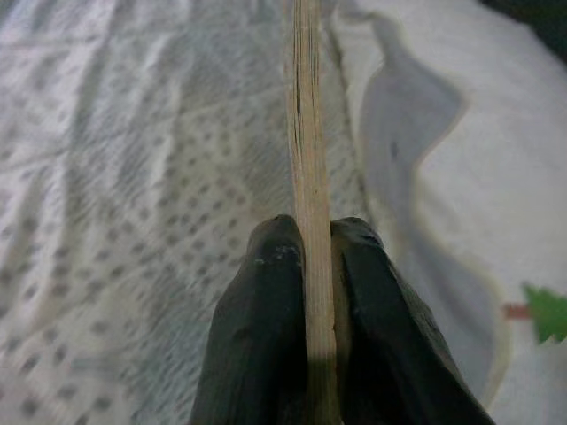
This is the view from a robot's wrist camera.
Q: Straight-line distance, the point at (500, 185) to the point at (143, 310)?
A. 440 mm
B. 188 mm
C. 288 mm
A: C
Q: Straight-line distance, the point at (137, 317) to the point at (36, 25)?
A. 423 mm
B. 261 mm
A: B
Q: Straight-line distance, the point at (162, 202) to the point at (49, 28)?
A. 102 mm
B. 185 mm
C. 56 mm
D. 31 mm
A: B
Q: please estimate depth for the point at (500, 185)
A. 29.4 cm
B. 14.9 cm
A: A
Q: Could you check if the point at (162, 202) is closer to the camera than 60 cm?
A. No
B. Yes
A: B
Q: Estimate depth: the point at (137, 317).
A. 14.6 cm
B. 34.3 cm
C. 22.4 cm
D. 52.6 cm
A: C
